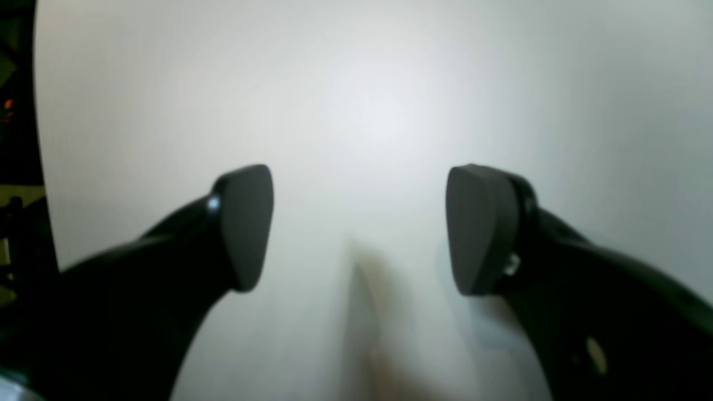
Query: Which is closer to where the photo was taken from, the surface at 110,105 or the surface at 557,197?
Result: the surface at 557,197
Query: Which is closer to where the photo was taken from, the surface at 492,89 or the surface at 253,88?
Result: the surface at 492,89
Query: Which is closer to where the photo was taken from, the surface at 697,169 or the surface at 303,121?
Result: the surface at 697,169
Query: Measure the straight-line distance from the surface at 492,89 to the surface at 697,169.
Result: 0.112 m
